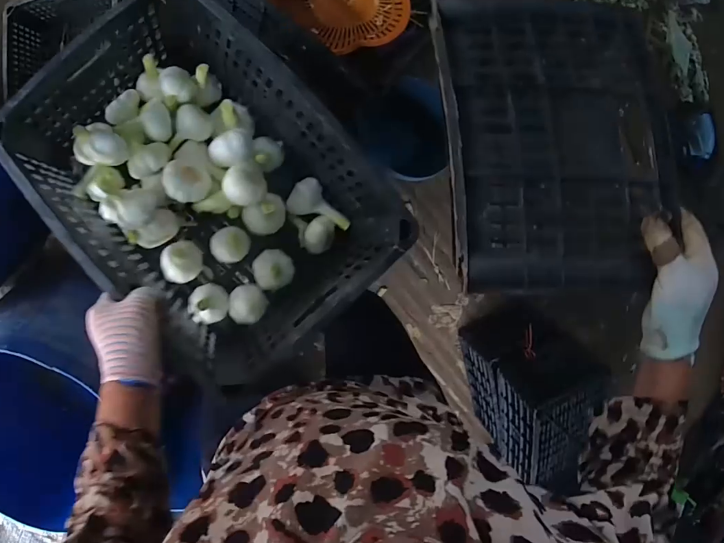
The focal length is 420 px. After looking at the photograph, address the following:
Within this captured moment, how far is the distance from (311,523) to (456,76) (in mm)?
380

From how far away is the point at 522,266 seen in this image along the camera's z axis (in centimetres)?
35.8

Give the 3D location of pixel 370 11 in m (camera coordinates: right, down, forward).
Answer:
(0.049, -0.535, 0.758)

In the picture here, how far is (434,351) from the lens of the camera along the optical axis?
1.44 metres

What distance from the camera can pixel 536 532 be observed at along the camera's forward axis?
0.21m

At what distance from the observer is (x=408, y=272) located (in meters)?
1.33

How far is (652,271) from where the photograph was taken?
326 millimetres

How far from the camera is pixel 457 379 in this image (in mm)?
1513

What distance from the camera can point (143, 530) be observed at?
0.28 meters

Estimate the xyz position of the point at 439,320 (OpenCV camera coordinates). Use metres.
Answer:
(0.264, 0.159, 1.409)

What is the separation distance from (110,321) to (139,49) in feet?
1.25

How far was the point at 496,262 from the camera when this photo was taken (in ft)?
1.19

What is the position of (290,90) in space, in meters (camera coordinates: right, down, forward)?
(-0.072, -0.206, 0.443)

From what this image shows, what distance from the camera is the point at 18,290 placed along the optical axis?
35.96 inches
